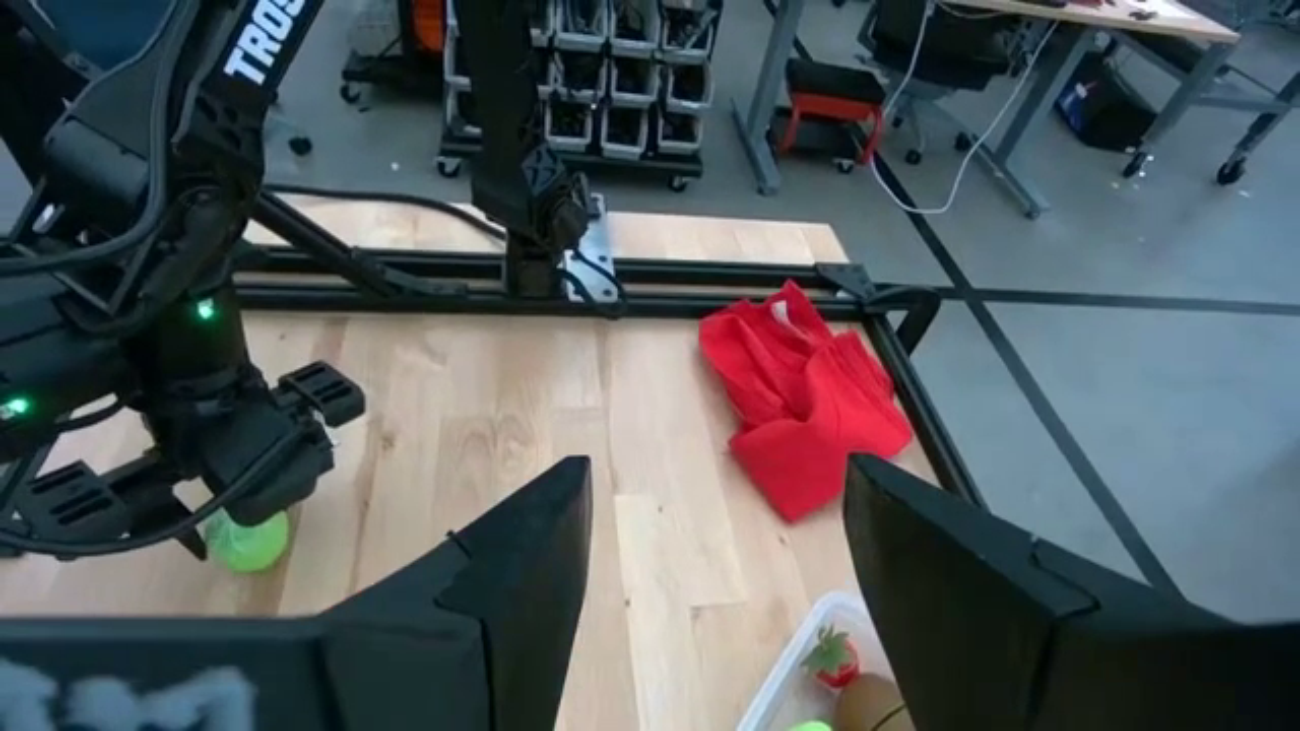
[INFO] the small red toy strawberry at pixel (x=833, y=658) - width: 1.2 inches
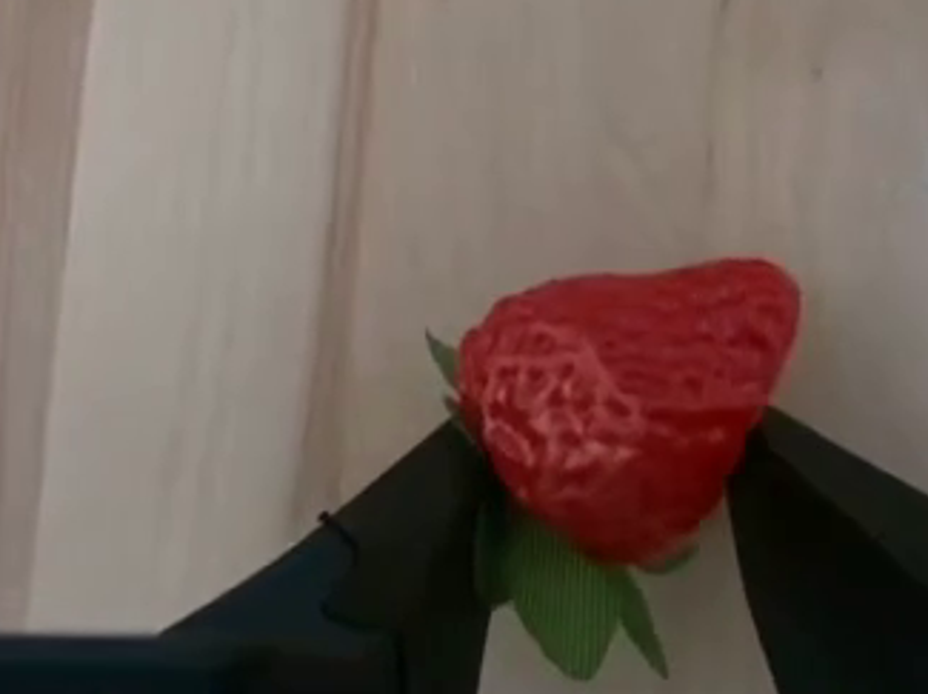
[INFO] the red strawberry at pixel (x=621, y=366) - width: 1.1 inches
